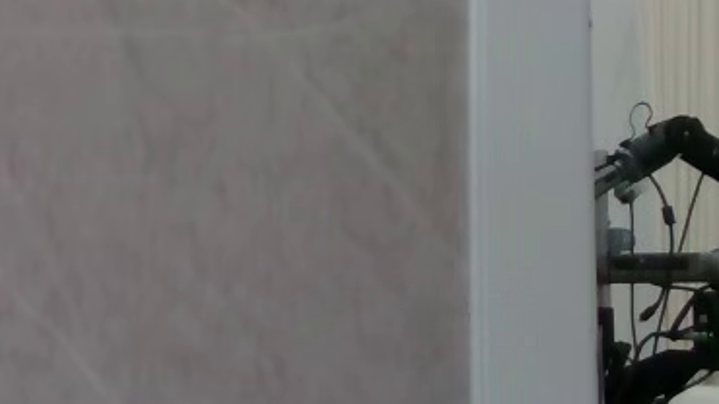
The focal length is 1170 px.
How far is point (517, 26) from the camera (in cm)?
53.9
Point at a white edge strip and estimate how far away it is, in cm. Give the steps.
Position in the image: (531, 107)
Endpoints: (469, 105), (590, 104)
Apparent span = sqrt((590 - 469)^2 + (105 - 104)^2) = 121 px
Actual span ≈ 5.8 cm
Distance from the camera = focal length * actual span / apparent span = 1170 * 5.8 / 121 = 56.1 cm
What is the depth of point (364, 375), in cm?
50.4
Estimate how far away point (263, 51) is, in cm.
51.6
